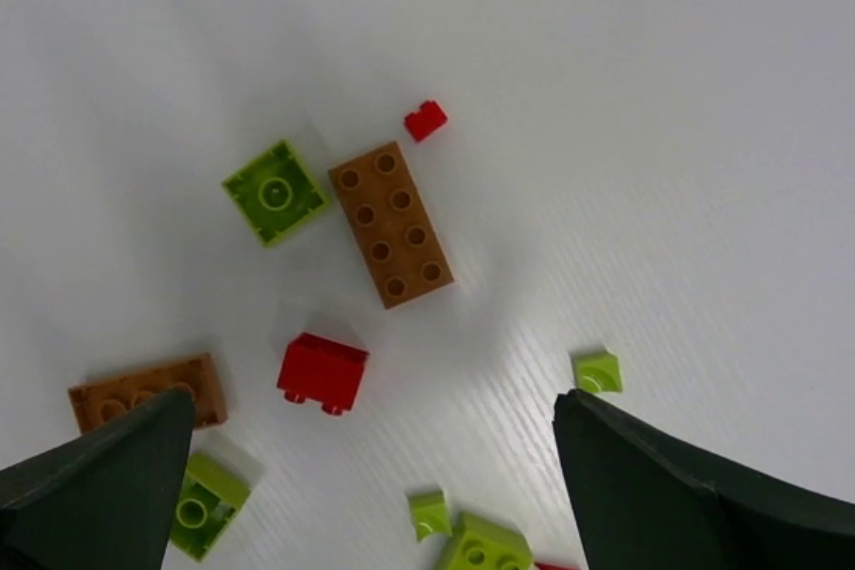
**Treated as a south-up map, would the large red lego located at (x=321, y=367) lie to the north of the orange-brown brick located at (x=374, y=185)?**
yes

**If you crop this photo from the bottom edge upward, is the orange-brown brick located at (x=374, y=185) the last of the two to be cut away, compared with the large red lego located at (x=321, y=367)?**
yes

